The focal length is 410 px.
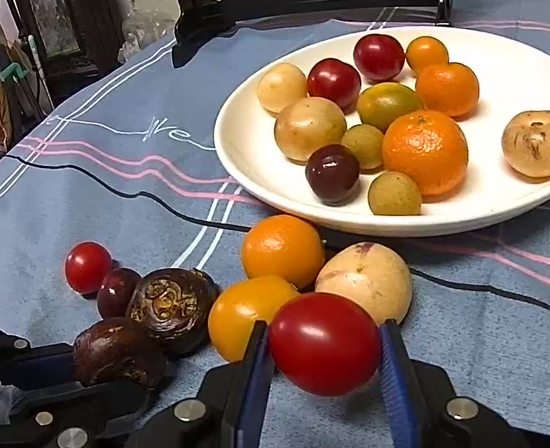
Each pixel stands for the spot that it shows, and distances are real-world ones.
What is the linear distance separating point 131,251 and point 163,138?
119 mm

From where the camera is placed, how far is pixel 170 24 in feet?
4.617

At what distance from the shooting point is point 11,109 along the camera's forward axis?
5.336 ft

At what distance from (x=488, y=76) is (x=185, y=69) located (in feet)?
1.187

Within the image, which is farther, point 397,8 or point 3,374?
point 397,8

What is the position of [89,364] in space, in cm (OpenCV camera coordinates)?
(-8.0, 5.8, 15.3)

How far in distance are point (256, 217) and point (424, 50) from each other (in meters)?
0.190

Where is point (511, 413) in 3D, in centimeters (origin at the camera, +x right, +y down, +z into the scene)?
(8.6, 7.1, 12.1)

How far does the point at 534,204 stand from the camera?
5.97 inches

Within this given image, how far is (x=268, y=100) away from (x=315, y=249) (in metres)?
0.151

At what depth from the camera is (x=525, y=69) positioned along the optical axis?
0.253m

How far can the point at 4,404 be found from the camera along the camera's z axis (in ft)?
0.601

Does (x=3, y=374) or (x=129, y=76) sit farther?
(x=129, y=76)

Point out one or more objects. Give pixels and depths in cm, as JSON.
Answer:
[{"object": "white plate", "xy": [490, 192], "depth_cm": 19.7}, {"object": "red tomato", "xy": [324, 344], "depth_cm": 10.2}]

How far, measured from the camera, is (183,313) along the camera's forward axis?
0.180 metres

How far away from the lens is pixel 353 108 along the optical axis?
0.948ft

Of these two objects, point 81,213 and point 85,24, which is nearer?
point 81,213

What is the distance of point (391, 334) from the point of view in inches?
4.22
